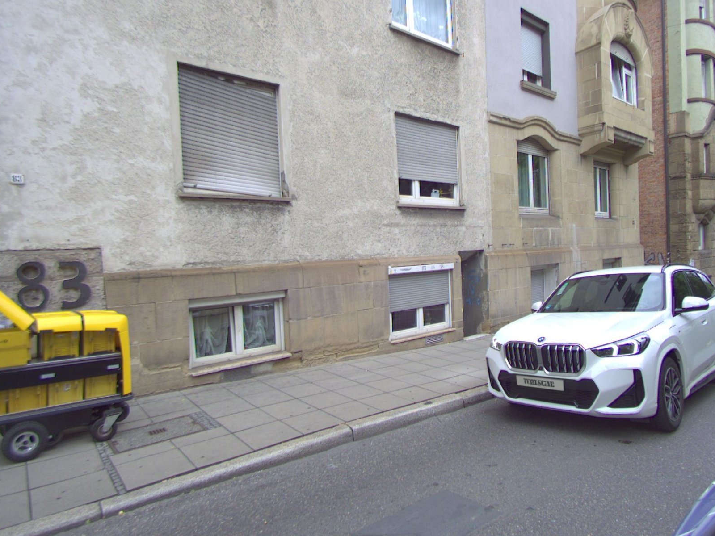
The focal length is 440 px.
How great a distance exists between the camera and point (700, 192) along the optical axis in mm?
18557

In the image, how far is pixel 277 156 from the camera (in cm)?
679

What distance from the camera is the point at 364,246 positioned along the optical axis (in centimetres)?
770

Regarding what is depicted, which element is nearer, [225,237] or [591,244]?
[225,237]

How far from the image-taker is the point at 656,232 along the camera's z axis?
63.4 feet

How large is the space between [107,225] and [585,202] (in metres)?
12.2

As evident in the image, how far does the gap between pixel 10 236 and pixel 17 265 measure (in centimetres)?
32

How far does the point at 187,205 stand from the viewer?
232 inches

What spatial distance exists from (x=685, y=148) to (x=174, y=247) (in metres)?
20.9

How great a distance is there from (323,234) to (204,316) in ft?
7.07

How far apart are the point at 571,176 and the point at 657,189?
1015 cm

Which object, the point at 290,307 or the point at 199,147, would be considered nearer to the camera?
the point at 199,147

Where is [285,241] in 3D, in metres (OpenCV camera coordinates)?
(-1.10, -0.39, 6.78)

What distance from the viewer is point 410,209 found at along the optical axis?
8.36 m

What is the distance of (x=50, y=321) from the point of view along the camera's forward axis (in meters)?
3.98

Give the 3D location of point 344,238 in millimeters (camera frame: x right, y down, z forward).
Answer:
(-207, -471, 7458)

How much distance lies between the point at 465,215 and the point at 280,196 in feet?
14.4

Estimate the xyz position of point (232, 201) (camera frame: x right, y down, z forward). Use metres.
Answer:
(-1.75, -0.89, 6.25)

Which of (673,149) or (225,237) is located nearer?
(225,237)

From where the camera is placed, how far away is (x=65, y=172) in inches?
200

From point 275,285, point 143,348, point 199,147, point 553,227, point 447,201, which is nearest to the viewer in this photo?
point 199,147

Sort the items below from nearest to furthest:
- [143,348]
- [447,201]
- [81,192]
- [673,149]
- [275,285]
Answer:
[81,192]
[275,285]
[447,201]
[673,149]
[143,348]

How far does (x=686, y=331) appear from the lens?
460cm
